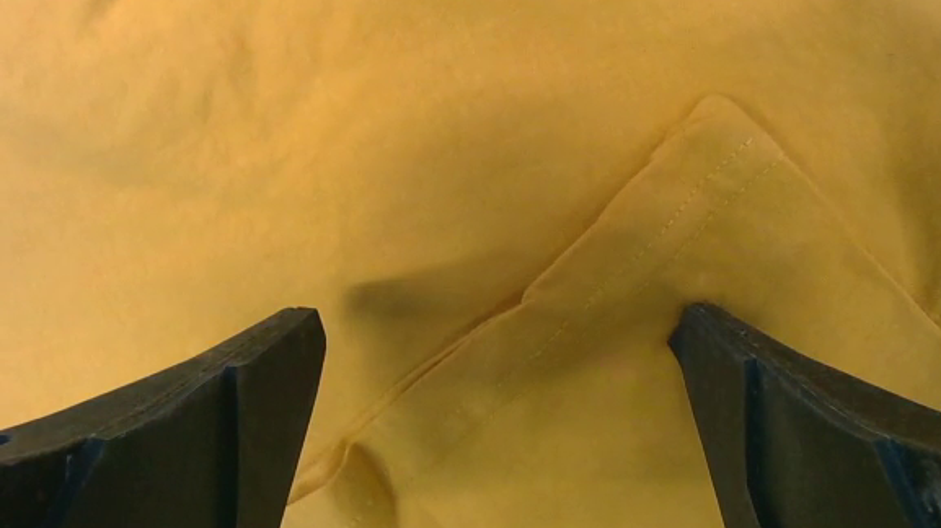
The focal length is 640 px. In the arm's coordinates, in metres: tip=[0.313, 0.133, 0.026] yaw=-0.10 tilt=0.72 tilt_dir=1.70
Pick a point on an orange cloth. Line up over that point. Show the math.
Orange cloth: at (501, 105)
Where the gripper would land: (506, 315)
Error right in the picture ≈ -0.001 m
Error up in the picture ≈ 0.050 m
Picture right, in the arm's axes = (cos(yaw), sin(yaw)) = (cos(-0.10), sin(-0.10)) = (0.995, -0.100)
Picture up, in the arm's axes = (-sin(yaw), cos(yaw)) = (0.100, 0.995)
Move = error right · picture right + error up · picture up = -0.001 · (0.995, -0.100) + 0.050 · (0.100, 0.995) = (0.004, 0.050) m
Target = tip + move = (0.313, 0.133) + (0.004, 0.050) = (0.317, 0.183) m
Distance to move = √(0.004² + 0.050²) = 0.050 m
Already lined up (within 0.02 m)? 0.050 ≥ 0.02, so no
